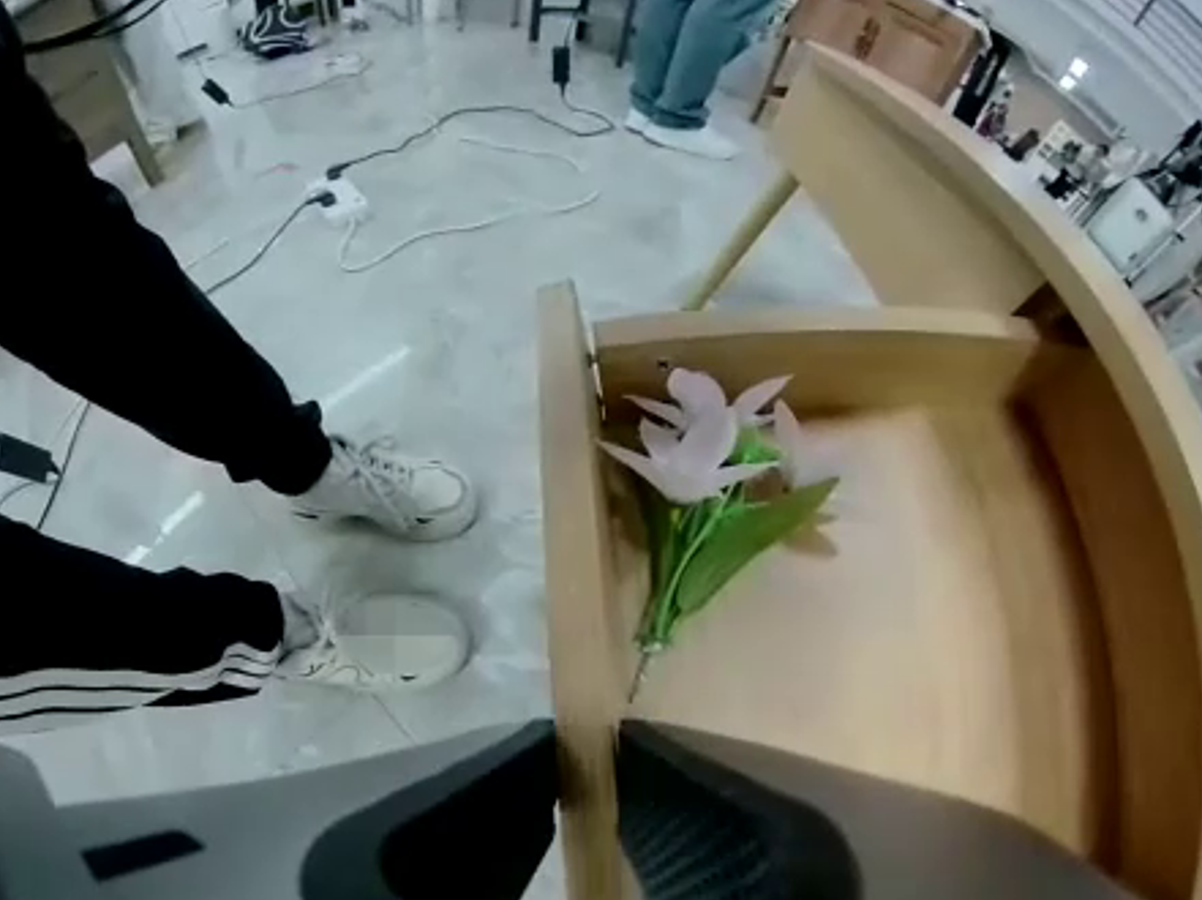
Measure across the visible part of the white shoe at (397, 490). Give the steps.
Actual size ≈ 16.9 cm
Endpoints: (323, 475), (475, 506)
Size in pixels = √((475 − 323)² + (506 − 475)²) = 155 px
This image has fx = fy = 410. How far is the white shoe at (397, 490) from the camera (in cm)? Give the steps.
Distance from the camera = focal length × actual size ÷ size in pixels = 410 × 16.9 ÷ 155 = 44.7 cm
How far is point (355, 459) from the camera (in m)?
0.393
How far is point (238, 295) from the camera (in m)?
0.580
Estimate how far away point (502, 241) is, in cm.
70.3
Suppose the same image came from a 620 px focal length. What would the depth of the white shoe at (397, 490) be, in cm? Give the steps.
Distance from the camera = focal length × actual size ÷ size in pixels = 620 × 16.9 ÷ 155 = 67.6 cm
